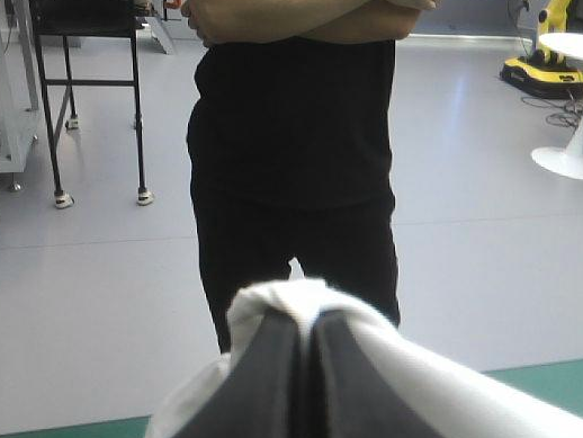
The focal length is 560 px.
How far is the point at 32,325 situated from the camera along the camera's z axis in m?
2.106

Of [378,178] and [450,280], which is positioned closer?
[378,178]

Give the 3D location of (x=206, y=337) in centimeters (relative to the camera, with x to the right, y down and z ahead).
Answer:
(-31.6, 44.0, 210.1)

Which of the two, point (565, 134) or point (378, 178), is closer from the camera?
point (378, 178)

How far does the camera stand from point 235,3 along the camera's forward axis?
0.785 metres

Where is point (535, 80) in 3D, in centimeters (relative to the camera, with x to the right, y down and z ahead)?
(211.0, -120.2, 477.4)

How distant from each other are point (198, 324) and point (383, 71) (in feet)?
4.812

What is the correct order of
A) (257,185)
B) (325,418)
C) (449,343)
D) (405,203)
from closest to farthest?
(325,418), (257,185), (449,343), (405,203)

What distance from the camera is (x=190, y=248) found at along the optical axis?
2.601m

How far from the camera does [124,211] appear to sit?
9.382ft

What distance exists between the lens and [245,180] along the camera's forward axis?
989mm

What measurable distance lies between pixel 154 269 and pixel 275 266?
1.454m

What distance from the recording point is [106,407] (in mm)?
1816

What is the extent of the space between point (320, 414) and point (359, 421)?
0.057ft

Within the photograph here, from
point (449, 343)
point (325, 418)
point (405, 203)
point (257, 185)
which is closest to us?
point (325, 418)

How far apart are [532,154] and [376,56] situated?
3.067 m

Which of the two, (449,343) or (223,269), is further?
(449,343)

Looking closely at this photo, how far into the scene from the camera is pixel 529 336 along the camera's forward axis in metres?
2.094

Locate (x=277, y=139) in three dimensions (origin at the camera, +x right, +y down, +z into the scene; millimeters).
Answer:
(-24, -135, 935)

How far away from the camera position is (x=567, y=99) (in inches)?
187.20

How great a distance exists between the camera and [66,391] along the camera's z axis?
185.9cm

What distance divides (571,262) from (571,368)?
6.703ft

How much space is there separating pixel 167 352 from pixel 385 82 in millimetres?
1420
